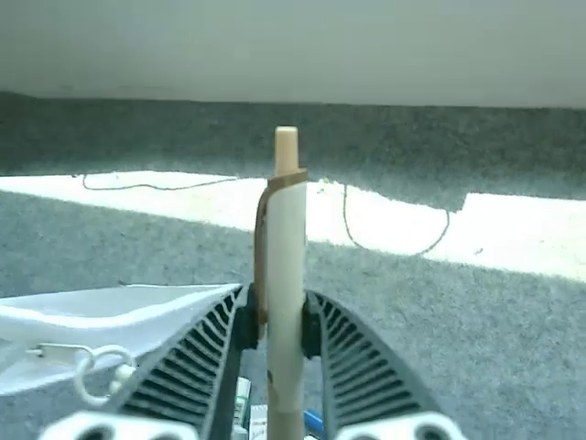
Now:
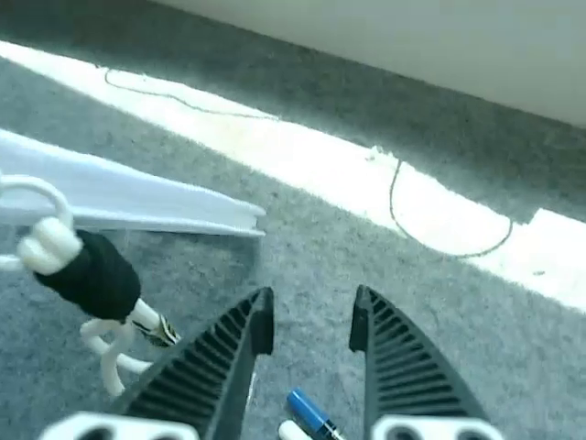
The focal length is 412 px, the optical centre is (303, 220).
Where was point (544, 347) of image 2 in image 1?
[495, 315]
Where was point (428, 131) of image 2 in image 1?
[364, 151]
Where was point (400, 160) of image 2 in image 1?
[345, 185]
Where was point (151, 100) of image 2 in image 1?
[127, 193]
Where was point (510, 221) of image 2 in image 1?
[446, 212]
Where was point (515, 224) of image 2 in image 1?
[450, 213]
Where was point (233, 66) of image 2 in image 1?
[188, 140]
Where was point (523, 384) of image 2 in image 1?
[483, 350]
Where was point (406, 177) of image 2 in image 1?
[353, 198]
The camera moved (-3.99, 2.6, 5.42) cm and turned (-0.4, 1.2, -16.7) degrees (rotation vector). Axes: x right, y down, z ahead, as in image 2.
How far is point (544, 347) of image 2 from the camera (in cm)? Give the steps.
Same point in image 1: (495, 315)
Lens distortion: small
Corrected for the turn = (495, 315) rotated by (0.4, -1.2, 16.7) degrees = (450, 361)
Parallax in x = 450 − 544 = -94 px
Pixels from centre = 450 − 303 = 147 px
Depth = (focal length × move right − pixels from centre × move ahead) ÷ parallax = (412 × (-3.99) − 147 × 5.42) ÷ (-94) = (-1643.88 − 796.74) ÷ (-94) = -2440.62 ÷ (-94) = 26.0 cm
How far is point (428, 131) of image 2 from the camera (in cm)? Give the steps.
Same point in image 1: (364, 151)
Lens distortion: small
Corrected for the turn = (364, 151) rotated by (0.4, -1.2, 16.7) degrees = (373, 167)
Parallax in x = 373 − 428 = -55 px
Pixels from centre = 373 − 303 = 70 px
Depth = (focal length × move right − pixels from centre × move ahead) ÷ parallax = (412 × (-3.99) − 70 × 5.42) ÷ (-55) = (-1643.88 − 379.4) ÷ (-55) = -2023.28 ÷ (-55) = 36.8 cm
